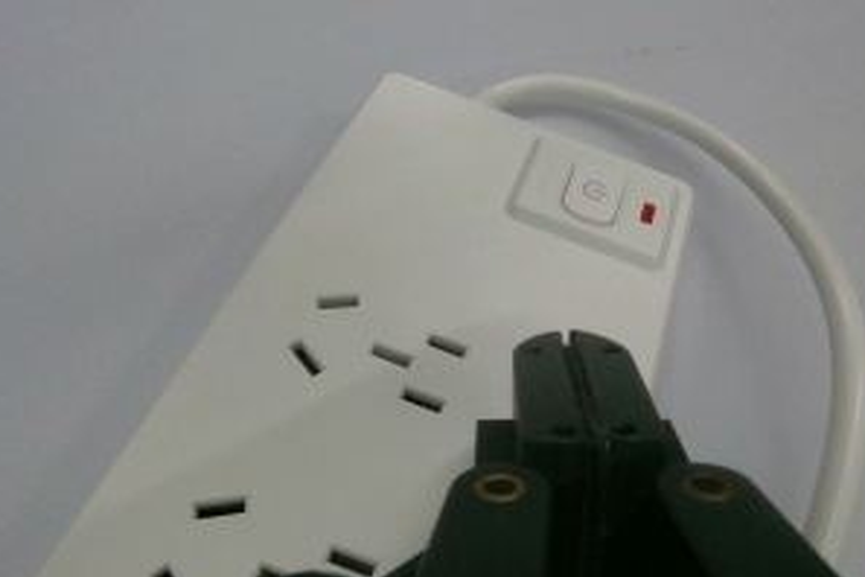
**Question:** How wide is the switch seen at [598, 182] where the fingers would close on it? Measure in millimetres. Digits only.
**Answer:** 12

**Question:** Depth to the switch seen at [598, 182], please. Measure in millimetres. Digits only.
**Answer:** 151

